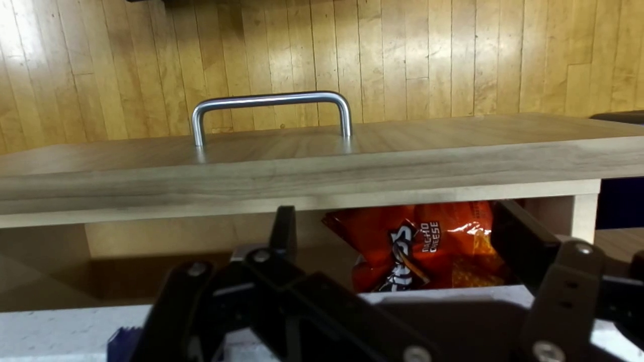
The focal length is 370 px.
Input: Would the metal handle at (271, 101) be more than 41cm from the camera in this shot?
Output: no
Input: closer to camera: the spot at (531, 236) or the red-orange Nacho Cheese chip bag at (432, 246)?
Output: spot at (531, 236)
Input: What distance separates the spot at (39, 255) from the camera? Use cm. A rough figure will do. Number only.
Output: 26
Input: What's the camera's distance to the spot at (411, 327)? Use cm. A rough figure will do. Number only.
Output: 8
Input: What's the z-distance of the spot at (558, 291) from the camera? Use cm. A rough figure will do. Number only.
Output: 9
Input: I'd like to know which is nearer the camera: the spot at (366, 175) or the spot at (344, 302).
Output: spot at (344, 302)
Input: At what distance from the camera does the spot at (194, 47) appear? Use cm. A rough figure will do. Number only.
Output: 94
Input: The metal handle at (271, 101) is how far from the red-orange Nacho Cheese chip bag at (432, 246)? Use cm. A rough figure will do. Number only.
Output: 14
